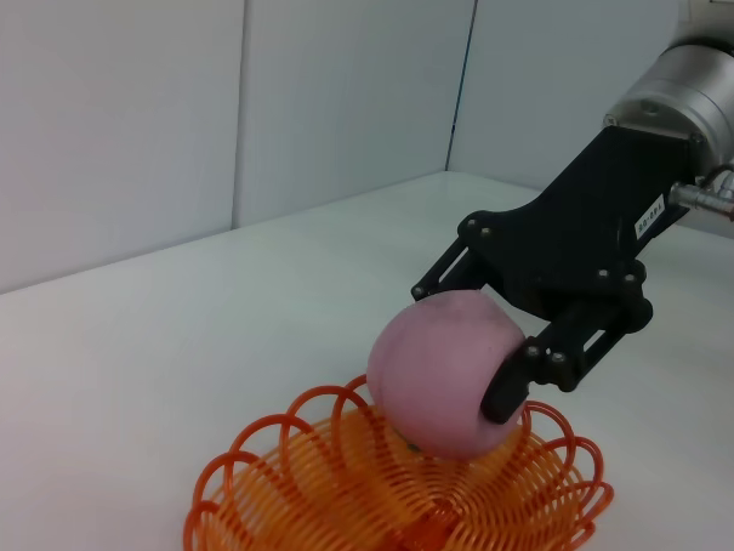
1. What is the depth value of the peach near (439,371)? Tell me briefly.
It's 0.257 m away.
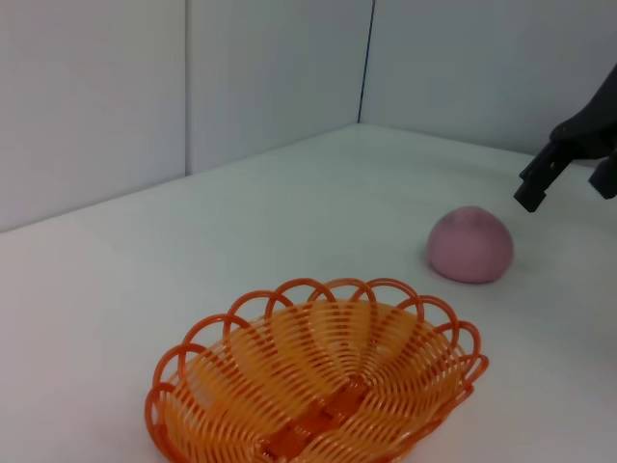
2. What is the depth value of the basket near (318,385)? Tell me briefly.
It's 0.296 m away.
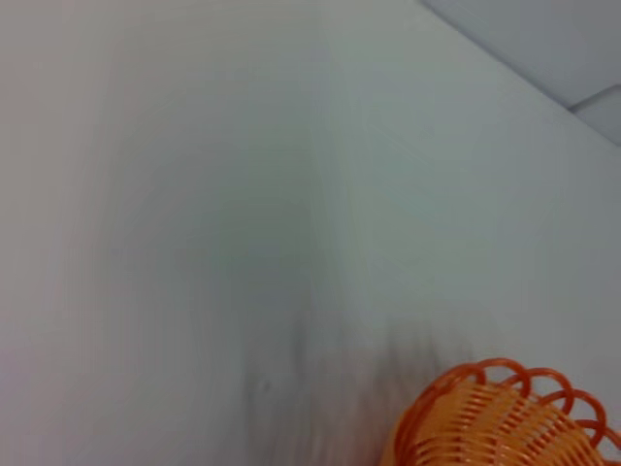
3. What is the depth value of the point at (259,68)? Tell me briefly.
It's 0.257 m away.
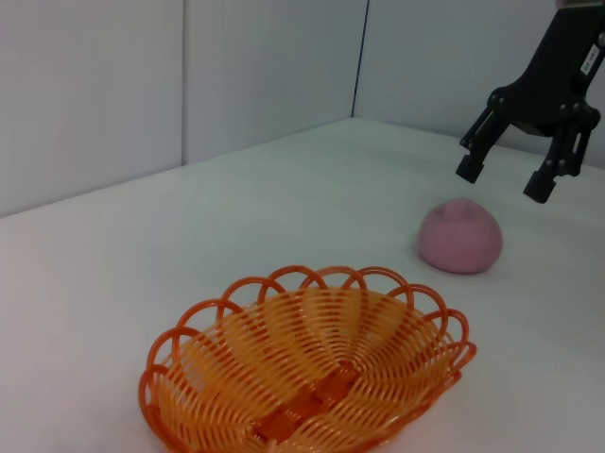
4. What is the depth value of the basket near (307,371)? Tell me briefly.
It's 0.295 m away.
